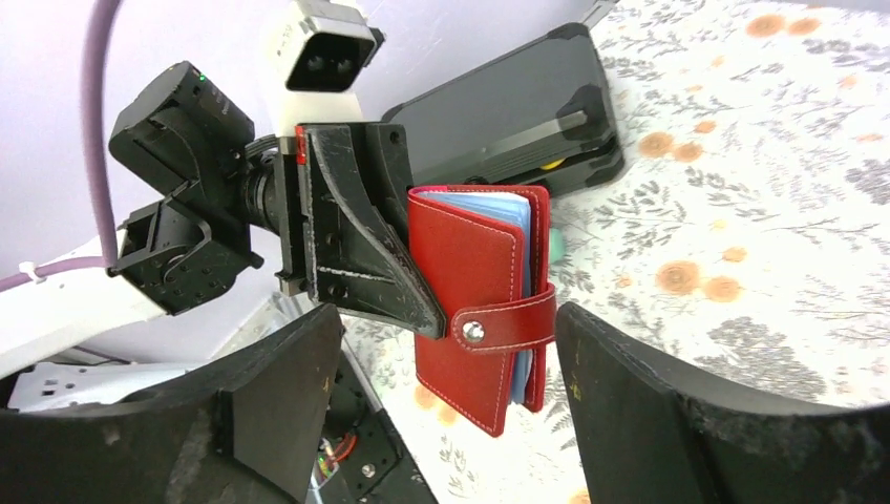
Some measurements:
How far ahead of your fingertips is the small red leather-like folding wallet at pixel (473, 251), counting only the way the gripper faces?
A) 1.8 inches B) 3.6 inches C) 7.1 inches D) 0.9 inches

A)

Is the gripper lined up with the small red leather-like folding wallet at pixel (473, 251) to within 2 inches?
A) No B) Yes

B)

